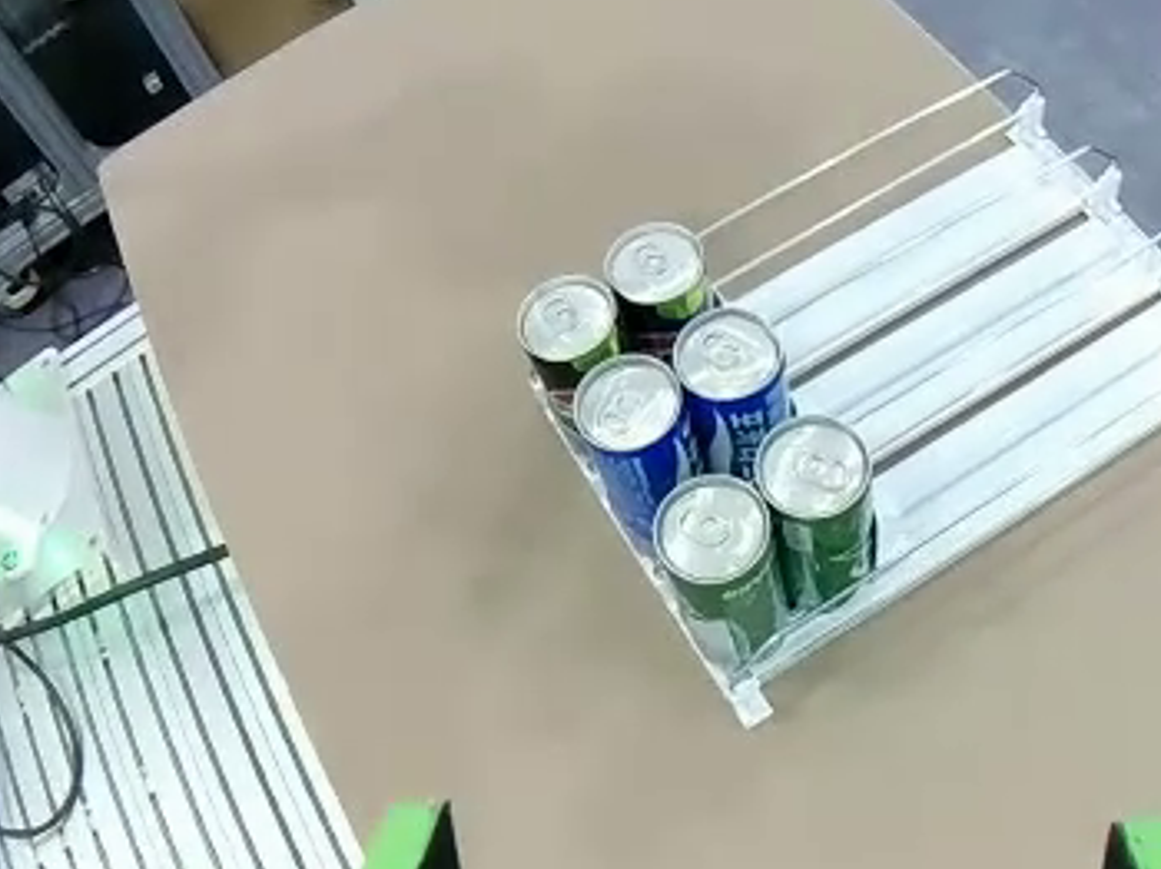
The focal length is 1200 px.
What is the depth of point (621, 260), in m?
0.607
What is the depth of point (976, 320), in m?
0.711
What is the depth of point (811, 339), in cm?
71.4
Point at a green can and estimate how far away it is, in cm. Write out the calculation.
Position in the image: (814, 462)
Opposite edges: (778, 520), (870, 494)
Size in pixels = √((870 - 778)² + (520 - 494)²) = 96 px
Actual size ≈ 4.2 cm
Distance = focal length × actual size / size in pixels = 1200 × 4.2 / 96 = 52.5 cm
